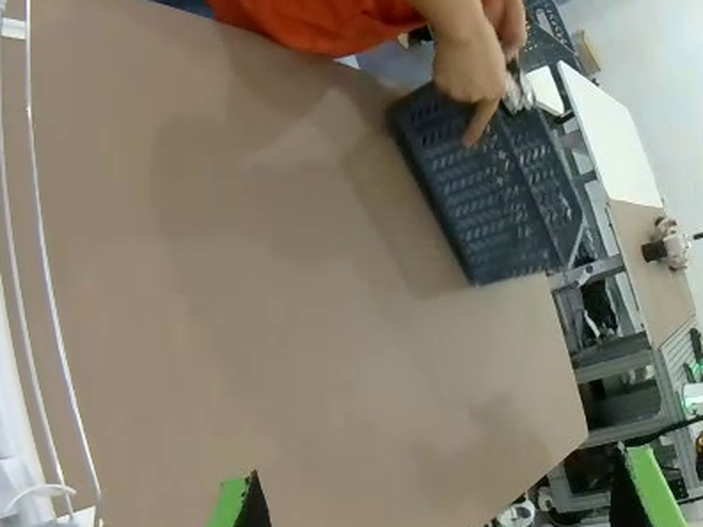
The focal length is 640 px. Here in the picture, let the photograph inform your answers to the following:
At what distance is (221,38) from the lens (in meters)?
0.624

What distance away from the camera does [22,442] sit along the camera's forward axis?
35.3cm

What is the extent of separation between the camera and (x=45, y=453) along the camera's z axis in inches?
14.50

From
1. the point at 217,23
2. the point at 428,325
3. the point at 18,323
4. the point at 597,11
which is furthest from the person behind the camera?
the point at 597,11

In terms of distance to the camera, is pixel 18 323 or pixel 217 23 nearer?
pixel 18 323

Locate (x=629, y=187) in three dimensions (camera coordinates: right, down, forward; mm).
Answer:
(1271, -366, 2754)

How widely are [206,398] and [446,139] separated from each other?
1.538ft

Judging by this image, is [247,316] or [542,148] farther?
[542,148]

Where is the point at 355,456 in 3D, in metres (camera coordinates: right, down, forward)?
(0.002, 0.182, 0.588)

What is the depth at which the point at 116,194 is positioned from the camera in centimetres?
47.5

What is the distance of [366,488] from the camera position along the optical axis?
585 millimetres

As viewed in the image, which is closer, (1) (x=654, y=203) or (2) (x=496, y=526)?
(2) (x=496, y=526)

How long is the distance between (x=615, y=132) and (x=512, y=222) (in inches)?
95.29

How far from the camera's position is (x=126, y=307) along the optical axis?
1.487 ft

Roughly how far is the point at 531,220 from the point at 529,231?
0.60 inches

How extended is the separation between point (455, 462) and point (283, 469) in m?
0.266

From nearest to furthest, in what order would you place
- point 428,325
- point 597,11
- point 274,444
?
point 274,444
point 428,325
point 597,11

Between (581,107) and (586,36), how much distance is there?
1.945 metres

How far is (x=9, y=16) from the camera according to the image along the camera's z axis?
43.4 centimetres

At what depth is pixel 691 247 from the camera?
3.699 meters

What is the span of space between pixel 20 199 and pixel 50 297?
76 millimetres

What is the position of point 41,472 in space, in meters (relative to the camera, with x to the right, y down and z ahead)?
(-0.199, 0.128, 0.360)

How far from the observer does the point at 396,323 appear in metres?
0.704
